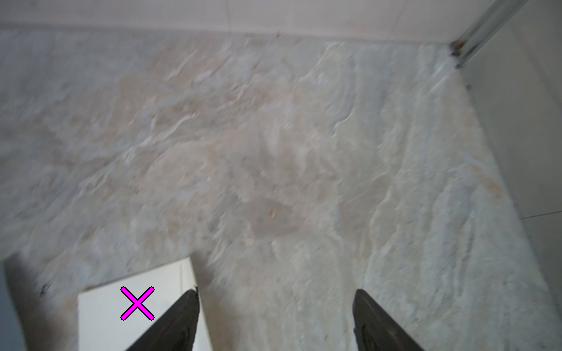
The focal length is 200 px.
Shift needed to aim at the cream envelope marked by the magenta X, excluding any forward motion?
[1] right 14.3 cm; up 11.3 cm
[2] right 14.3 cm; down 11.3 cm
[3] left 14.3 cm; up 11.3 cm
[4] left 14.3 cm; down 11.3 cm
4
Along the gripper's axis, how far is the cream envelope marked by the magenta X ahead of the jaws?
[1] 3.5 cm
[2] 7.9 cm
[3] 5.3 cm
2
